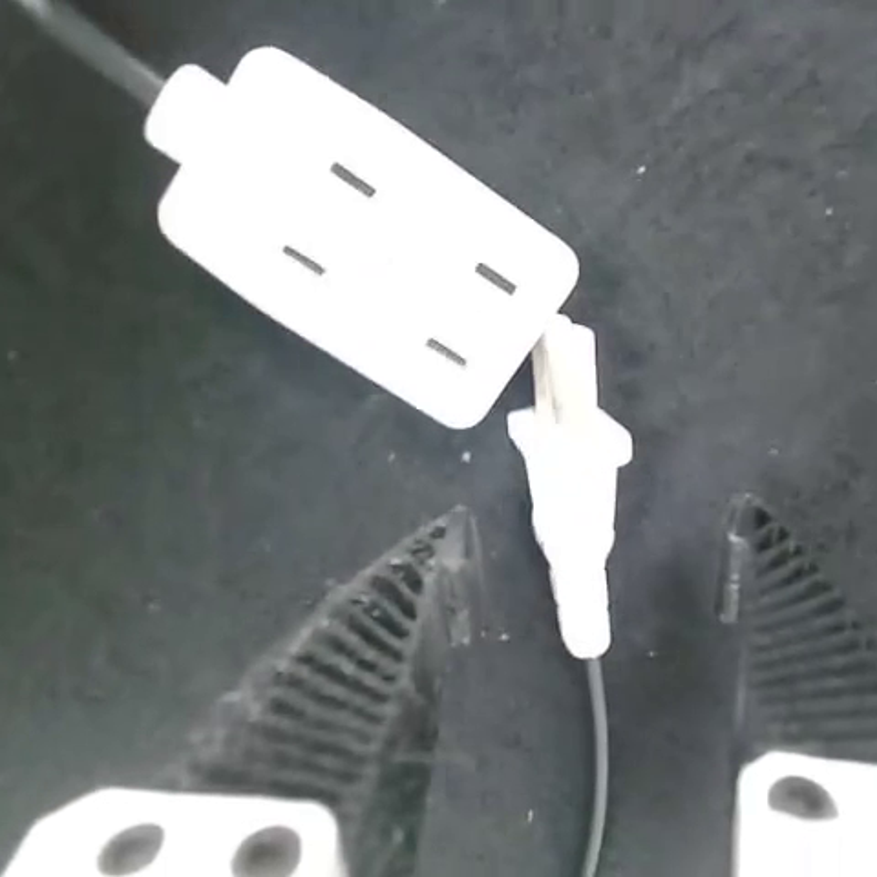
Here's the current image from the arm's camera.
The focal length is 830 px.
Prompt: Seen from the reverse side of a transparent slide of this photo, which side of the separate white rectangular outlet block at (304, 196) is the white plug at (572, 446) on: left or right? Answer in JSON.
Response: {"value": "left"}

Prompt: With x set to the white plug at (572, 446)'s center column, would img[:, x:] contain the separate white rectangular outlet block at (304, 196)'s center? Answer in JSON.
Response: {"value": "no"}

